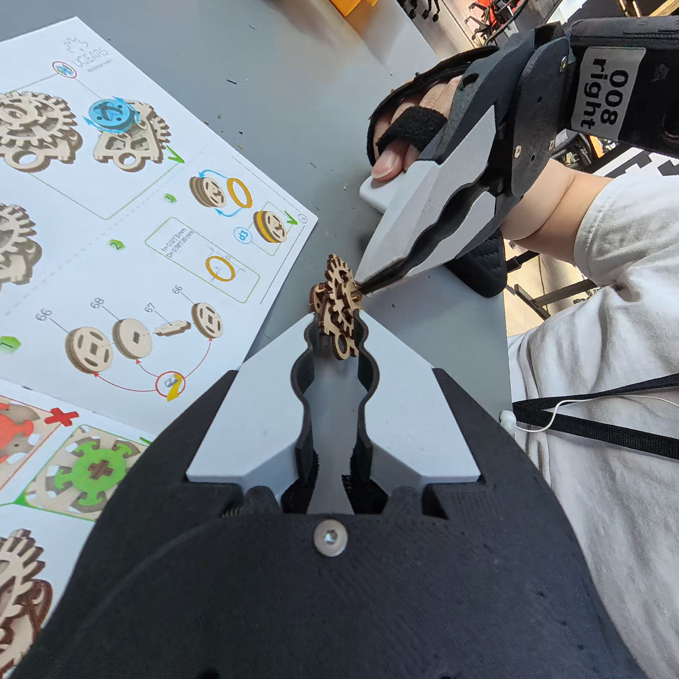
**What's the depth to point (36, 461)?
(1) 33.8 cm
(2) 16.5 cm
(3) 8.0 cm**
3

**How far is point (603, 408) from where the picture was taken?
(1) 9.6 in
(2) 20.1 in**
1

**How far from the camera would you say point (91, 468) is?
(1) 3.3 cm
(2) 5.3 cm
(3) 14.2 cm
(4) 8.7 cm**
4

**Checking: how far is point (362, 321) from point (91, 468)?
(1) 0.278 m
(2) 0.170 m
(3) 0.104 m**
3

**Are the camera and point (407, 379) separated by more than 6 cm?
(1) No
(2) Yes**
2

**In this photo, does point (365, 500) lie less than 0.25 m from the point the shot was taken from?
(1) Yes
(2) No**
1

